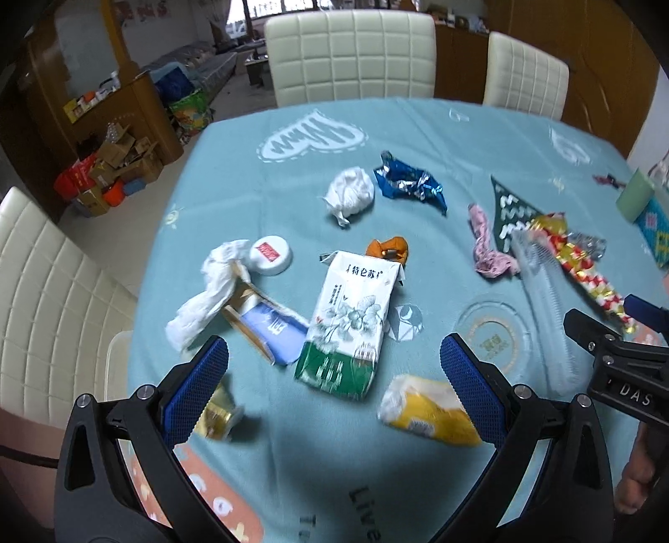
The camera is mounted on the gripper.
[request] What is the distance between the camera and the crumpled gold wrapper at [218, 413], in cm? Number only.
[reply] 13.2
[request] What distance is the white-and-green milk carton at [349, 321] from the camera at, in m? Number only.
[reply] 0.172
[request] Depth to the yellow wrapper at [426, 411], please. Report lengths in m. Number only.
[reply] 0.149
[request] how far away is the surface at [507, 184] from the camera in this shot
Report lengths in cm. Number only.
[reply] 28.8
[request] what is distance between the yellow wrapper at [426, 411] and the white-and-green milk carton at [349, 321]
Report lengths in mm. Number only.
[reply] 84
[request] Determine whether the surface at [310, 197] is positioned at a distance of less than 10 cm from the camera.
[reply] nope
